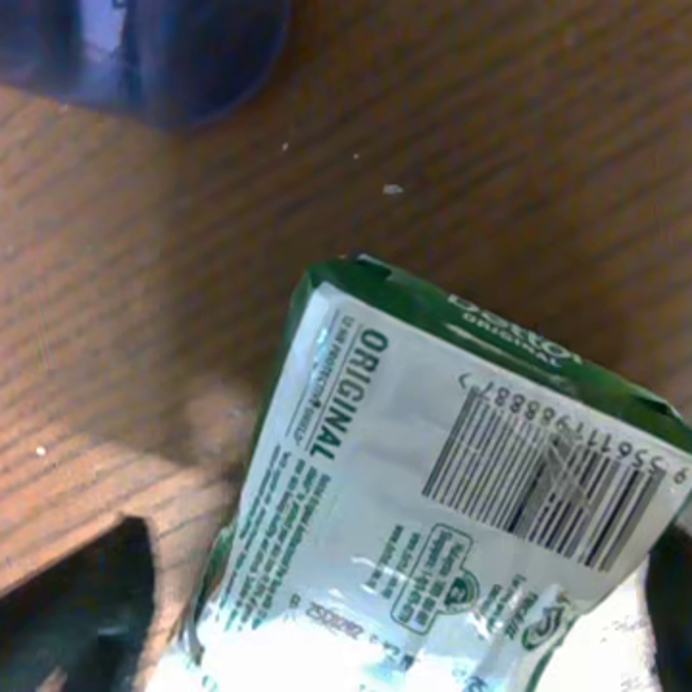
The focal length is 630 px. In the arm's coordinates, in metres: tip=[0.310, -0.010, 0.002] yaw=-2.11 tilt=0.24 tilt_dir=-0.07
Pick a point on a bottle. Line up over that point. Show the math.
Bottle: at (160, 60)
Going straight down, the gripper lands at: (398, 572)
Offset right in the image ≈ -0.038 m
Offset up in the image ≈ 0.076 m
Image right, in the arm's axes = (cos(yaw), sin(yaw)) = (cos(-2.11), sin(-2.11)) = (-0.513, -0.858)
Image up, in the arm's axes = (-sin(yaw), cos(yaw)) = (0.858, -0.513)
Move = offset right · image right + offset up · image up = -0.038 · (-0.513, -0.858) + 0.076 · (0.858, -0.513) = (0.085, -0.006) m
Target = tip + move = (0.310, -0.010) + (0.085, -0.006) = (0.395, -0.016) m
Distance to move = √(0.085² + (-0.006)²) = 0.085 m
Already lined up (within 0.02 m)? 0.085 ≥ 0.02, so no
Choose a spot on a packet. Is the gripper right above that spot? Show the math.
Packet: at (475, 473)
Going straight down, the gripper lands at: (398, 572)
Offset right in the image ≈ 0.010 m
Offset up in the image ≈ 0.024 m
Image right, in the arm's axes = (cos(yaw), sin(yaw)) = (cos(-2.11), sin(-2.11)) = (-0.513, -0.858)
Image up, in the arm's axes = (-sin(yaw), cos(yaw)) = (0.858, -0.513)
Move = offset right · image right + offset up · image up = 0.010 · (-0.513, -0.858) + 0.024 · (0.858, -0.513) = (0.015, -0.021) m
Target = tip + move = (0.310, -0.010) + (0.015, -0.021) = (0.325, -0.031) m
Distance to move = √(0.015² + (-0.021)²) = 0.026 m
Lined up (within 0.02 m)? 0.026 ≥ 0.02, so no
